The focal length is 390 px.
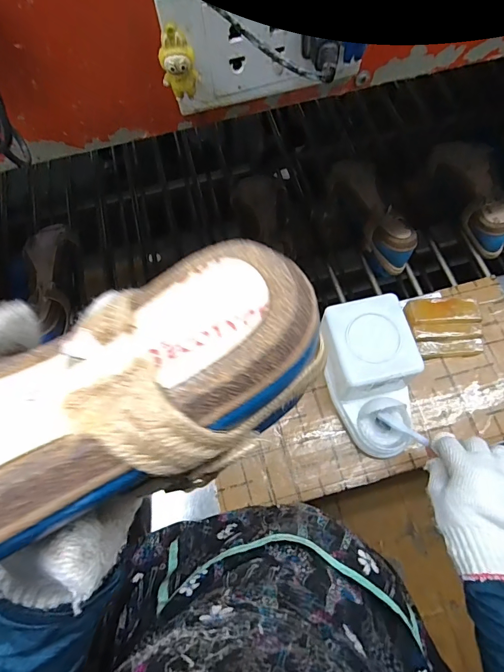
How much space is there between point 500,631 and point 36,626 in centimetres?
35.6

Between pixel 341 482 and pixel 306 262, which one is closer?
pixel 341 482

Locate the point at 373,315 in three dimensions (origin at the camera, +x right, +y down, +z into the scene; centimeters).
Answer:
(15.3, -2.5, 49.0)

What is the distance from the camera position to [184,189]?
112.6cm

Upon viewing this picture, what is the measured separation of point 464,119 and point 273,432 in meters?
0.879

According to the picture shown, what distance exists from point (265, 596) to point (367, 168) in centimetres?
67.1

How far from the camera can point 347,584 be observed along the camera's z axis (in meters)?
0.337

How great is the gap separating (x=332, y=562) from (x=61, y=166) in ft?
3.996

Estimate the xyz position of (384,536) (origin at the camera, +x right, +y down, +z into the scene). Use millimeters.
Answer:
(407, 617, 1195)

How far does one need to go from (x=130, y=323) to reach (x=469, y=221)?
2.350 feet

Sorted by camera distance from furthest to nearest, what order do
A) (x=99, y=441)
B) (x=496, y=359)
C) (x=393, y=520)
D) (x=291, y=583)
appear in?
(x=393, y=520) > (x=496, y=359) > (x=291, y=583) > (x=99, y=441)

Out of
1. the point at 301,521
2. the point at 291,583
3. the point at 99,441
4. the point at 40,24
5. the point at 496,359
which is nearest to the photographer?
the point at 99,441

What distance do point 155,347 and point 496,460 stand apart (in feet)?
1.352

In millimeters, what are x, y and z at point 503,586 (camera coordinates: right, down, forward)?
(220, 219, 340)

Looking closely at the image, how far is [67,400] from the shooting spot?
12.0cm

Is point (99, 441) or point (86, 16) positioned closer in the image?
point (99, 441)

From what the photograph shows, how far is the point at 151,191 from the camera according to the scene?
111.6 centimetres

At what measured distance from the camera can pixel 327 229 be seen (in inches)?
41.79

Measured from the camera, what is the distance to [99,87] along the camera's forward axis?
22.9 centimetres

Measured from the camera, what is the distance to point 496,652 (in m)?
0.322

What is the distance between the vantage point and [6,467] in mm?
112

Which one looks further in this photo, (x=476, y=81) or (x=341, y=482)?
(x=476, y=81)

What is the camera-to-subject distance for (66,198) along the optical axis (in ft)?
3.826
